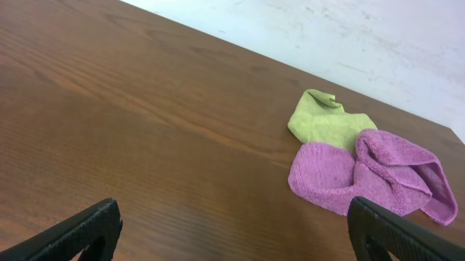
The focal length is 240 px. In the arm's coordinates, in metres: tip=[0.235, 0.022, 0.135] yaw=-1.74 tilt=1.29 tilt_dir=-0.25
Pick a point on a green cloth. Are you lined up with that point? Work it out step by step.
Green cloth: at (327, 122)
Spot straight below the gripper: below the picture
Offset right in the picture ≈ 0.195 m
Offset up in the picture ≈ 0.252 m
Picture right, in the arm's axes = (cos(yaw), sin(yaw)) = (cos(-1.74), sin(-1.74)) = (-0.168, -0.986)
Picture up, in the arm's axes = (-sin(yaw), cos(yaw)) = (0.986, -0.168)
Move = offset right * picture right + offset up * picture up = 0.195 * (-0.168, -0.986) + 0.252 * (0.986, -0.168) = (0.216, -0.235) m
Target = tip + move = (0.235, 0.022) + (0.216, -0.235) = (0.451, -0.213) m
Distance to move = sqrt(0.216^2 + (-0.235)^2) = 0.319 m
Lined up (within 0.02 m)? 0.319 >= 0.02, so no
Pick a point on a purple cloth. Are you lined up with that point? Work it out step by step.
Purple cloth: at (363, 178)
Spot straight below the gripper: below the picture
Offset right in the picture ≈ 0.208 m
Offset up in the picture ≈ 0.139 m
Picture right, in the arm's axes = (cos(yaw), sin(yaw)) = (cos(-1.74), sin(-1.74)) = (-0.168, -0.986)
Picture up, in the arm's axes = (-sin(yaw), cos(yaw)) = (0.986, -0.168)
Move = offset right * picture right + offset up * picture up = 0.208 * (-0.168, -0.986) + 0.139 * (0.986, -0.168) = (0.102, -0.228) m
Target = tip + move = (0.235, 0.022) + (0.102, -0.228) = (0.337, -0.206) m
Distance to move = sqrt(0.102^2 + (-0.228)^2) = 0.250 m
Lined up (within 0.02 m)? 0.250 >= 0.02, so no
